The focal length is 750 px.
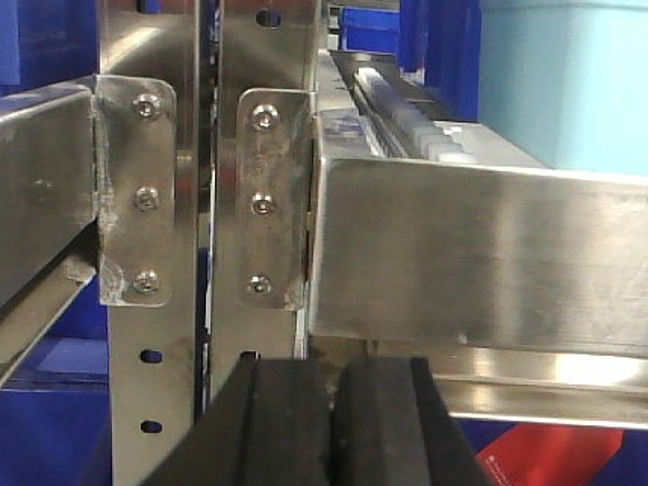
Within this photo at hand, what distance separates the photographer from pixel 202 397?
47.4 centimetres

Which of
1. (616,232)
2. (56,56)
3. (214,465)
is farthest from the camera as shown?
(56,56)

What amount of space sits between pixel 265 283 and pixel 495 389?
0.408ft

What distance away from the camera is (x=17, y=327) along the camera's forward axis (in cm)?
34.7

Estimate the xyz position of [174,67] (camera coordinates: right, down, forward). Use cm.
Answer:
(-6.8, -8.0, 33.7)

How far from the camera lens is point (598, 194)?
0.906 feet

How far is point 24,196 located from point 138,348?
0.391ft

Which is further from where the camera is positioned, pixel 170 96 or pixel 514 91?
pixel 514 91

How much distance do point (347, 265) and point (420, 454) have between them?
0.208 m

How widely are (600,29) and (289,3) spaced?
153 millimetres

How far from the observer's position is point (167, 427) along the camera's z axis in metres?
0.470

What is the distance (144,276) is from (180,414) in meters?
0.121

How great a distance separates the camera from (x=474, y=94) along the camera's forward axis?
63.7cm

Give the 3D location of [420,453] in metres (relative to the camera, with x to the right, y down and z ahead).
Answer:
(0.011, 0.024, 0.089)

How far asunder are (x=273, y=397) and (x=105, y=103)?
0.274 metres

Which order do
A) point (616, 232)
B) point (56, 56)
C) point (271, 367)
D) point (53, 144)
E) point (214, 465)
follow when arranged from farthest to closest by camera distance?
1. point (56, 56)
2. point (53, 144)
3. point (616, 232)
4. point (271, 367)
5. point (214, 465)

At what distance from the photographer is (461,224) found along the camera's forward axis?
0.924 feet

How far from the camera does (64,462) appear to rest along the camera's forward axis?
95.4cm

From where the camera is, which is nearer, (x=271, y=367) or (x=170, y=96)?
(x=271, y=367)

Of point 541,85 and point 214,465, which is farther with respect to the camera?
point 541,85

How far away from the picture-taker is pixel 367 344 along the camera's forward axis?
305mm

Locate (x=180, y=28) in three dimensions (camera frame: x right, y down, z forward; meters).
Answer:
(-0.064, -0.097, 0.331)

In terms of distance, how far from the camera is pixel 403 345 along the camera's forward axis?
0.301 metres
